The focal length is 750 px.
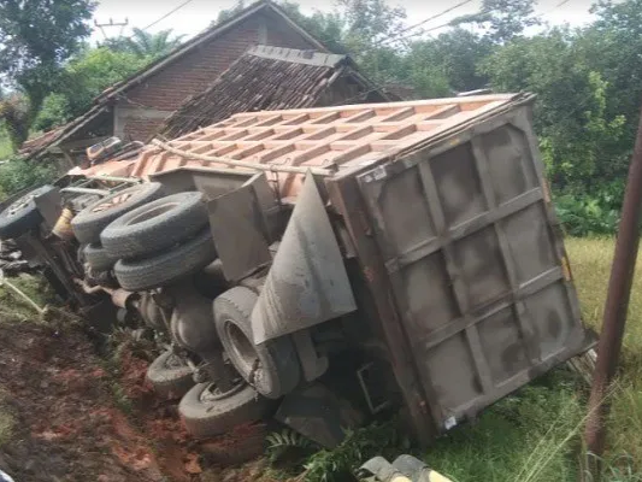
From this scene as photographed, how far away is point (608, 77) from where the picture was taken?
18.3m

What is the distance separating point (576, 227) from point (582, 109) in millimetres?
2760

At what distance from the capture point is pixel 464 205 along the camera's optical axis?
503cm

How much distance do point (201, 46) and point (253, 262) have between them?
50.8 feet

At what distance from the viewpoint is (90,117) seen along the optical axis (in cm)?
1786

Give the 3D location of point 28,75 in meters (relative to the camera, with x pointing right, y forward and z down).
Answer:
(-9.76, 24.72, -5.53)

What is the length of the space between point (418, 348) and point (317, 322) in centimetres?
73

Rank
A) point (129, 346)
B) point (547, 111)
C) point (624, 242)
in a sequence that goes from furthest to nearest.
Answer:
point (547, 111)
point (129, 346)
point (624, 242)

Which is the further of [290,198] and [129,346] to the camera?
[129,346]

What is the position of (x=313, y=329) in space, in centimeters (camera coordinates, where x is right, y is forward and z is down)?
(-5, 494, 58)

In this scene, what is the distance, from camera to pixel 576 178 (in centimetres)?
1811

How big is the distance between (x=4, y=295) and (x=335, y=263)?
6309mm

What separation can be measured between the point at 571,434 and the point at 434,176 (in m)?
1.78

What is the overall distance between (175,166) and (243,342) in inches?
106

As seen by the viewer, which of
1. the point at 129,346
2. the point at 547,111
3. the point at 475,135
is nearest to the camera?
the point at 475,135

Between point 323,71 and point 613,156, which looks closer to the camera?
point 323,71

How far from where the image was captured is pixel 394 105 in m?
6.46

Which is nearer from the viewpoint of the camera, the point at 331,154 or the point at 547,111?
the point at 331,154

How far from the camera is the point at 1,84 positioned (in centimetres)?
2666

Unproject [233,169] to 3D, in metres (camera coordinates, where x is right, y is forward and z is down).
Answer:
(-0.69, 5.88, -0.56)

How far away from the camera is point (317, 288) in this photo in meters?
4.37

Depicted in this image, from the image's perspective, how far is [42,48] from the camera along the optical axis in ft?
81.2

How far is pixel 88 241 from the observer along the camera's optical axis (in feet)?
21.0
